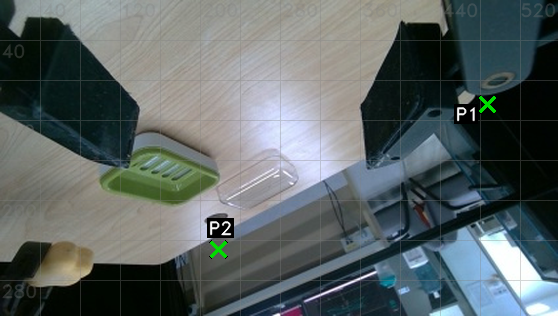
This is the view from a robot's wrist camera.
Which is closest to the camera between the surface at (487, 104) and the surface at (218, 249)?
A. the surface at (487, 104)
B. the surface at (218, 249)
A
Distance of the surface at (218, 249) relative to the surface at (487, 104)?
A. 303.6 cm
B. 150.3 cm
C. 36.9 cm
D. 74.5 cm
B
